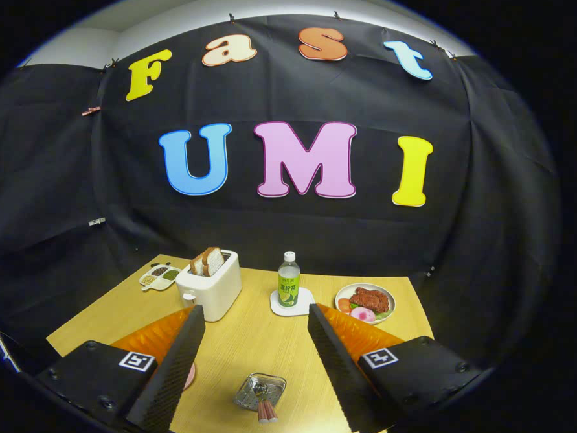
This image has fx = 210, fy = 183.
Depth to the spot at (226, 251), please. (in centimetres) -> Close to 68.4 centimetres.
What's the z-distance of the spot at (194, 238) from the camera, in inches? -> I'd estimate 35.1 inches.
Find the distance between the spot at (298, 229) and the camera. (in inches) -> It's roughly 32.2 inches from the lens.
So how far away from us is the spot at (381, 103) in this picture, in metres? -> Somewhere near 0.610 metres.
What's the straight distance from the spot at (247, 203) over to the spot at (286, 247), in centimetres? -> Estimated: 25.7 centimetres.
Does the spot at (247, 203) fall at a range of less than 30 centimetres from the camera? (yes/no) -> No
